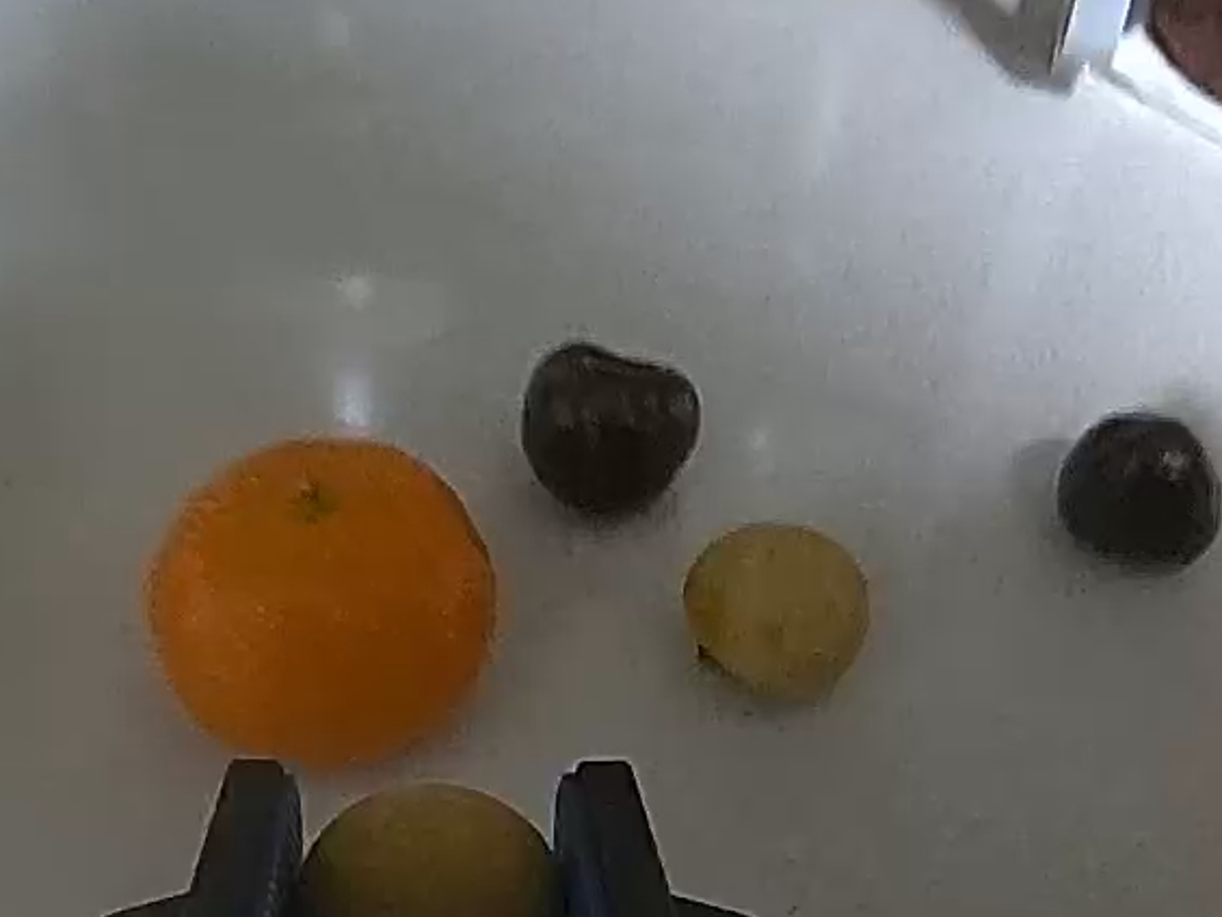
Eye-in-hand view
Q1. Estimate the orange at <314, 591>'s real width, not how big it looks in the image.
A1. About 1.8 in, judging by the image.

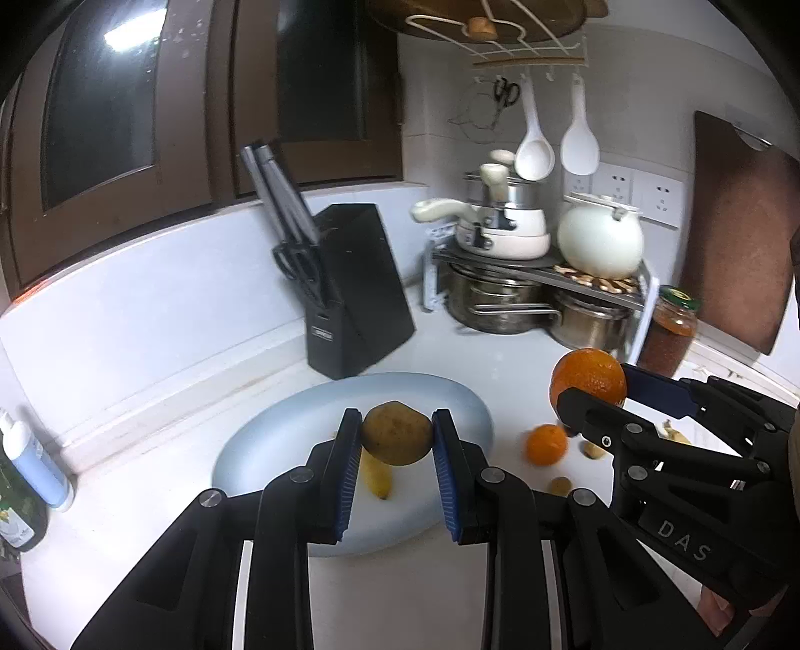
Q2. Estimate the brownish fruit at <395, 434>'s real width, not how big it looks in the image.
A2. About 1.1 in, judging by the image.

